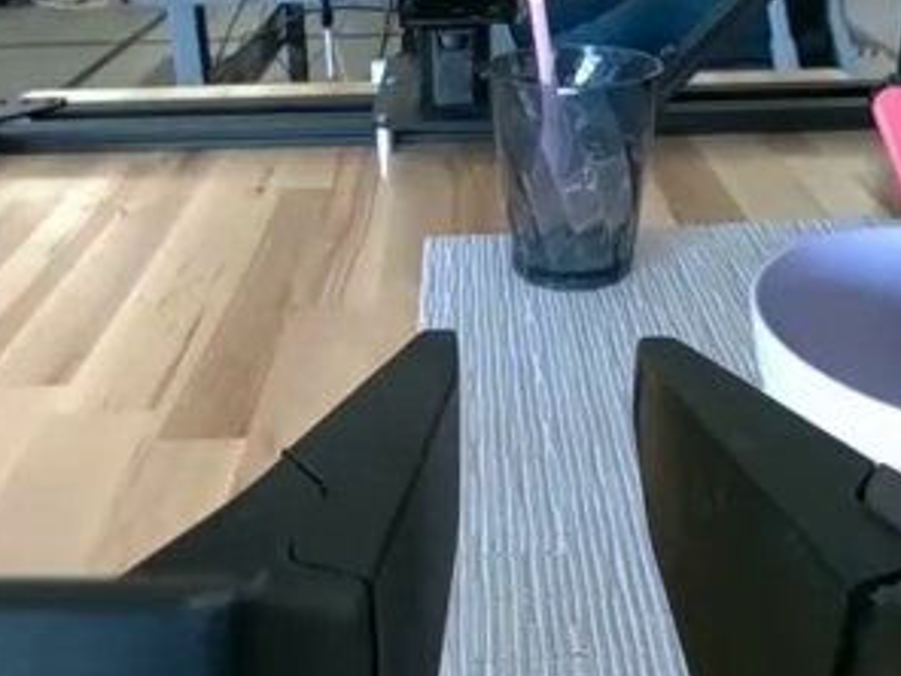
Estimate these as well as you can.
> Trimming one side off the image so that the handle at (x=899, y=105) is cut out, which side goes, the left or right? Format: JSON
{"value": "right"}
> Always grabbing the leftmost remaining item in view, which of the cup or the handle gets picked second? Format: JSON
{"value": "the handle"}
